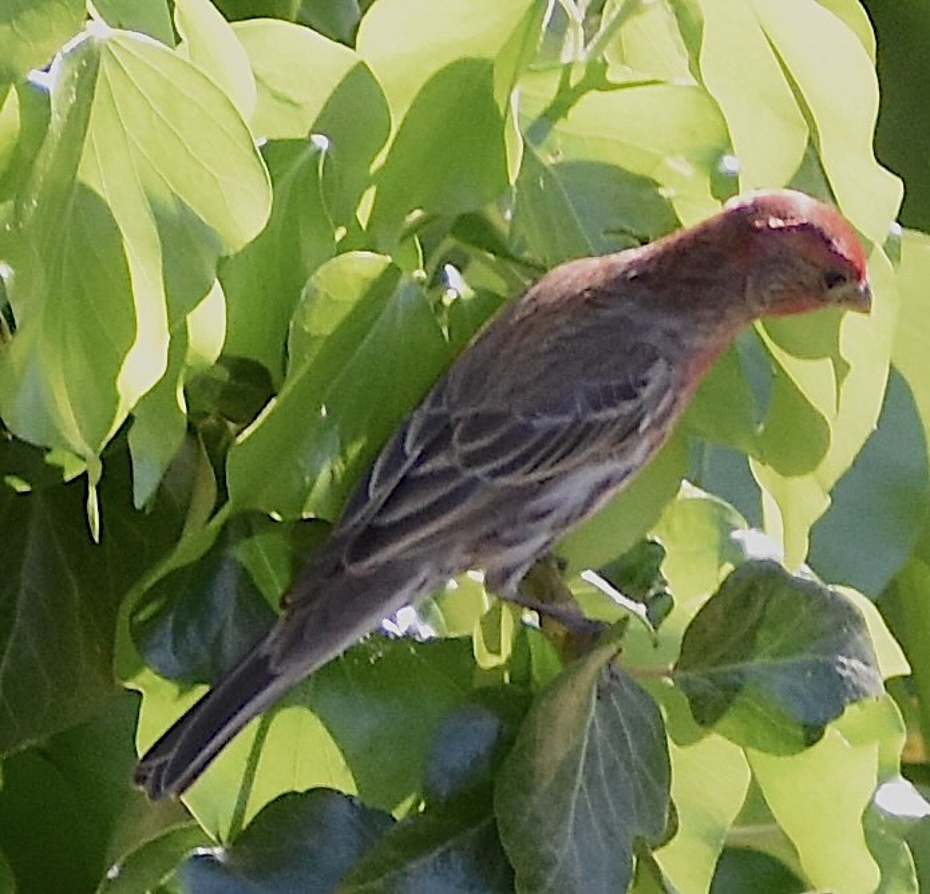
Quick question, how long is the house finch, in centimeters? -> That's around 13.8cm.
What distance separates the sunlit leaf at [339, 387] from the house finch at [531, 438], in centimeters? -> 8.4cm
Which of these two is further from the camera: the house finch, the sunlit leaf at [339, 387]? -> The house finch is the farther one.
